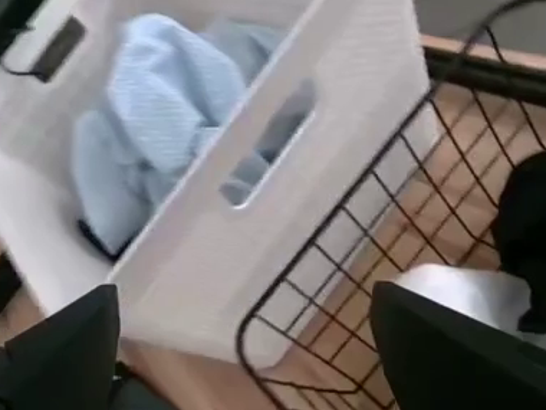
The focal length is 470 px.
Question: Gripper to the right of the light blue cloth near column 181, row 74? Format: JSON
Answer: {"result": true}

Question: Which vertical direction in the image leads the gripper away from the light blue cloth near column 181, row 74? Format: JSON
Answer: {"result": "down"}

